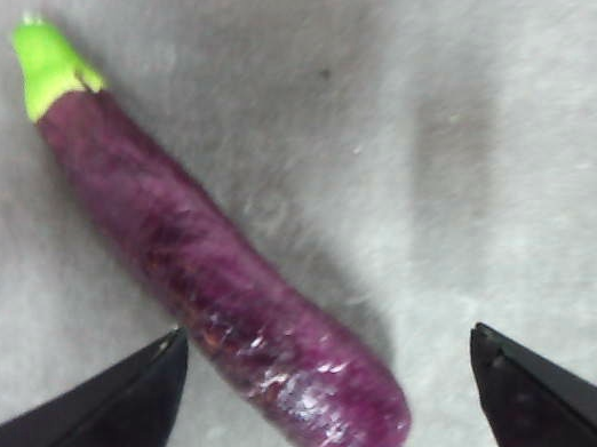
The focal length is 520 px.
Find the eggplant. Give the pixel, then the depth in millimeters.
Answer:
[214, 272], 150 millimeters

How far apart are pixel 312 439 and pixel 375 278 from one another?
0.216 ft

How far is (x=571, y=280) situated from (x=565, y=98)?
77mm

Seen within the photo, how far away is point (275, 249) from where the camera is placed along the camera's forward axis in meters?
0.189

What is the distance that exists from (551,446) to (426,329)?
108 millimetres

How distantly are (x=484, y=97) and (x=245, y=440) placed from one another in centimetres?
16.1

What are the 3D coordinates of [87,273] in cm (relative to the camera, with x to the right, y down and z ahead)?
(-7.0, 1.7, 17.7)

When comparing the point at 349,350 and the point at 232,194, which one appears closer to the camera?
the point at 349,350

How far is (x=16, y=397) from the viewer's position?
0.563 ft

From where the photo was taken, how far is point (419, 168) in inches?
7.91

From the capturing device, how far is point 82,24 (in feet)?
0.590

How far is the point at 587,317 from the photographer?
0.213 metres

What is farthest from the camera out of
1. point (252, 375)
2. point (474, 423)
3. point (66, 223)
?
point (474, 423)

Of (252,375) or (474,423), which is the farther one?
(474,423)

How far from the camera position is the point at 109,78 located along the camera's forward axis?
18.1 centimetres

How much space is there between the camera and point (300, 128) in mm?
192

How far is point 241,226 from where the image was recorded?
18.7cm

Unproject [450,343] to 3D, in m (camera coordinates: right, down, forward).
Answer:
(0.060, 0.048, 0.201)
